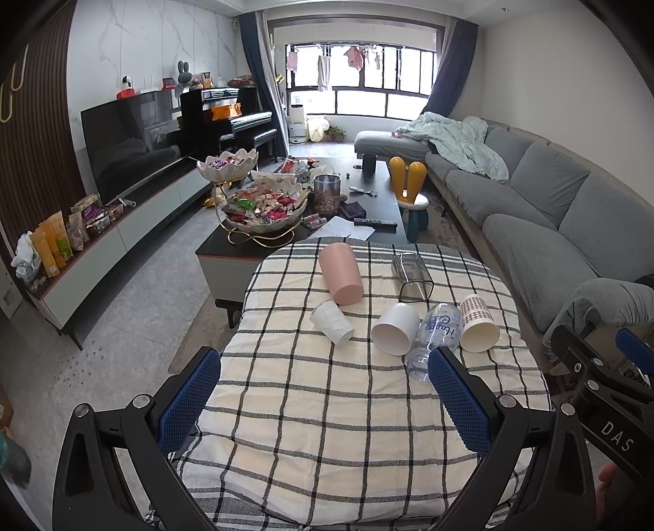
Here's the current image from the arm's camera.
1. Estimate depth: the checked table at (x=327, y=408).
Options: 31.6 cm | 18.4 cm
31.6 cm
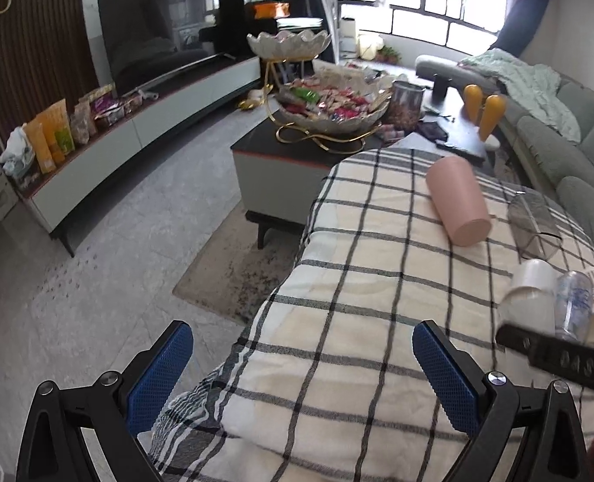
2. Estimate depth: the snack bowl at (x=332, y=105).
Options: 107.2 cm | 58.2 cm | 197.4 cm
58.2 cm
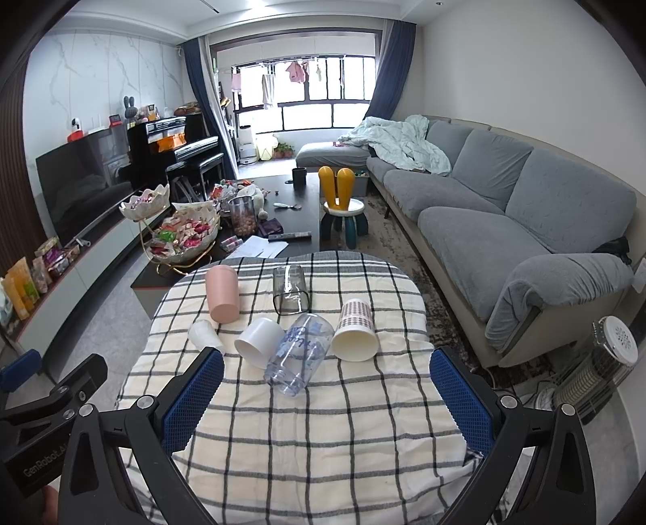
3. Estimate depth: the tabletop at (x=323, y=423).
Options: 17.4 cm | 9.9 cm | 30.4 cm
30.4 cm
